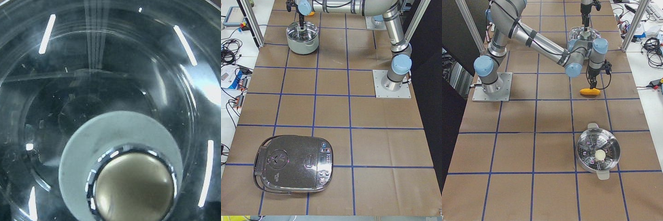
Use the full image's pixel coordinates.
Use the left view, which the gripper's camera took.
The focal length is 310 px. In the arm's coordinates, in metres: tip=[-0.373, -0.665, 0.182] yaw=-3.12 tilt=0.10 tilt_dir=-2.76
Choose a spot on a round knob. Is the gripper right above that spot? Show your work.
Round knob: at (133, 190)
Spot straight below the gripper: (105, 209)
Error right in the image: about 0.011 m
Error up in the image: about 0.015 m
Image right, in the arm's axes = (cos(yaw), sin(yaw)) = (cos(-3.12), sin(-3.12)) = (-1.000, -0.022)
Image up, in the arm's axes = (-sin(yaw), cos(yaw)) = (0.022, -1.000)
Move = error right * image right + error up * image up = 0.011 * (-1.000, -0.022) + 0.015 * (0.022, -1.000) = (-0.011, -0.015) m
Goal = tip + move = (-0.373, -0.665) + (-0.011, -0.015) = (-0.384, -0.680) m
Distance to move = sqrt((-0.011)^2 + (-0.015)^2) = 0.019 m
Lined up (within 0.02 m)? 0.019 < 0.02, so yes
